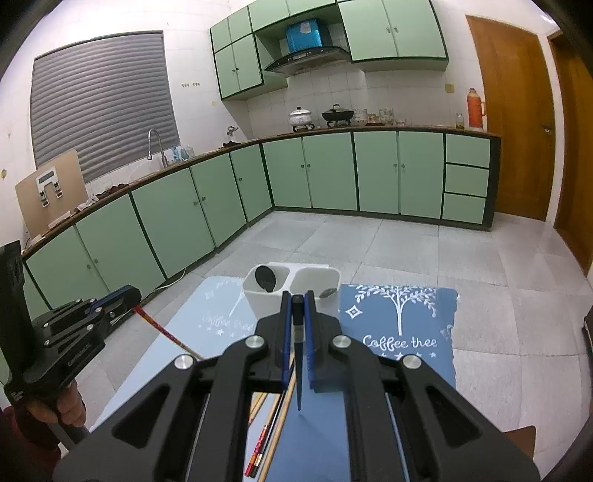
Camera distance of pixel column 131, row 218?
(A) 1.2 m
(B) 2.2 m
A
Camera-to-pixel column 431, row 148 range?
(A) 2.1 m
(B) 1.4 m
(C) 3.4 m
B
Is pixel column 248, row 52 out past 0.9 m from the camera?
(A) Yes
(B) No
A
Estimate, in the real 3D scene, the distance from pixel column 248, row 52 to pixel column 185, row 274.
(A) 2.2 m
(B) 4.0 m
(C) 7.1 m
A
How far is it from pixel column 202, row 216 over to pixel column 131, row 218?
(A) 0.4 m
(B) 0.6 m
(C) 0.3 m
B
